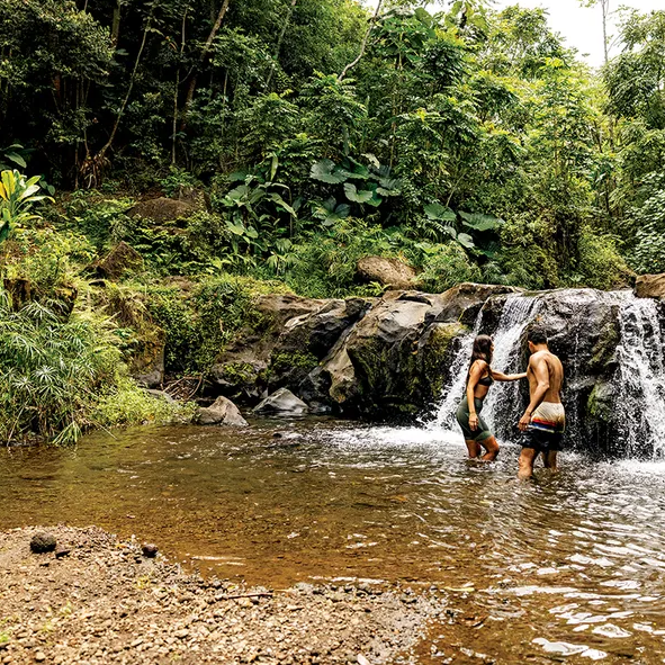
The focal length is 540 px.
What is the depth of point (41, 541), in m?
3.580
